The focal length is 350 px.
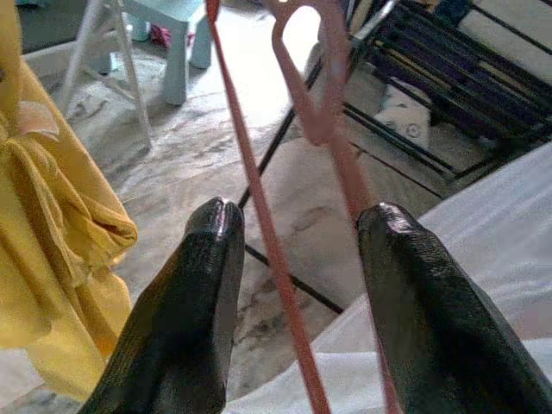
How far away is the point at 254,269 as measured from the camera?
0.850 meters

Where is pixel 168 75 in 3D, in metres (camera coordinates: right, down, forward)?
(-0.311, -0.370, 1.002)

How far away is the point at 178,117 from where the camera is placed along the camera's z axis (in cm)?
104.2

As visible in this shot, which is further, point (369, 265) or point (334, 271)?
point (334, 271)

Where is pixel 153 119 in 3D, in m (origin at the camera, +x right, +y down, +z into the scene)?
(-0.355, -0.245, 1.009)

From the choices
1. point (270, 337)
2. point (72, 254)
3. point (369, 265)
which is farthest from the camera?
point (270, 337)

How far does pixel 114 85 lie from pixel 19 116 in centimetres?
73.7

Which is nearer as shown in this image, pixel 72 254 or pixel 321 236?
pixel 72 254

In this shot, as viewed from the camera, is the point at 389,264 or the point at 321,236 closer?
the point at 389,264

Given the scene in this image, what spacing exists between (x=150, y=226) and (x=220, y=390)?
818 mm

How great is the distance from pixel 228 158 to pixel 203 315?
38.56 inches

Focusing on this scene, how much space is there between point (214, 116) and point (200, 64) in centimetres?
23.3

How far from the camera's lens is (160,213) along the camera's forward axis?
857 millimetres

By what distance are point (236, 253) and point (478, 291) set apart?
0.166 feet

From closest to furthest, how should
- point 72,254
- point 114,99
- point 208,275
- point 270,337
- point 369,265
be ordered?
point 208,275 < point 369,265 < point 72,254 < point 270,337 < point 114,99

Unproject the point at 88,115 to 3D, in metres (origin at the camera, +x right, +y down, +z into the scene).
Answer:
(-0.514, -0.243, 0.949)

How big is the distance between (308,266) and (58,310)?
69.9 centimetres

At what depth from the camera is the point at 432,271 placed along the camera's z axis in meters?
0.065

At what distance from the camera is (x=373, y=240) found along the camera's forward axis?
3.40 inches

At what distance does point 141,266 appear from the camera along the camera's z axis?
77.5 centimetres

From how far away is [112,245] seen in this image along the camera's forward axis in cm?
28.2

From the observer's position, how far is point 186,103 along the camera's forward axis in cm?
108.6

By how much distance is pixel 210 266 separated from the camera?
0.066 meters
